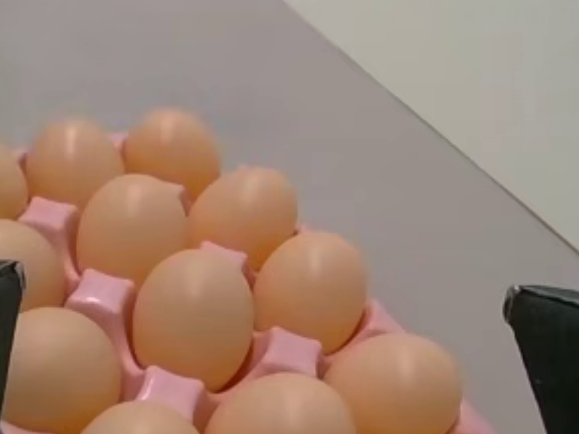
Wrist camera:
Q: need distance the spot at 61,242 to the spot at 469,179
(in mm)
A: Roughly 231mm.
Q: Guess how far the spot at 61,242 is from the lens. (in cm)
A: Approximately 28cm.
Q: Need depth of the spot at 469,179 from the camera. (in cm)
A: Its depth is about 43cm.
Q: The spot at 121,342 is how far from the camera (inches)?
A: The spot at 121,342 sits about 10in away.
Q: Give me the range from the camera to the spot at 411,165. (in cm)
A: Roughly 42cm.
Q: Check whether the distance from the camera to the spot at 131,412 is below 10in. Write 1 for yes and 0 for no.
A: 1
